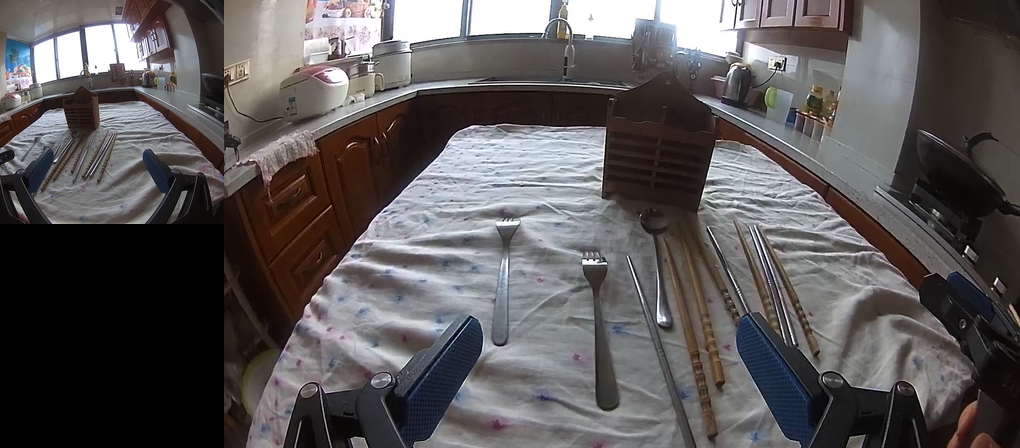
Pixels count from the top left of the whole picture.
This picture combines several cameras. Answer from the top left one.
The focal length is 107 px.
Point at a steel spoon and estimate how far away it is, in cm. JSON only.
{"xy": [75, 134], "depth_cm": 41.6}
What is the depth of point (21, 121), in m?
1.08
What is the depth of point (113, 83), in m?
1.82
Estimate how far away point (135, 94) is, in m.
1.34
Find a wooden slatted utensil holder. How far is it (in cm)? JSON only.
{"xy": [82, 113], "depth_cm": 44.4}
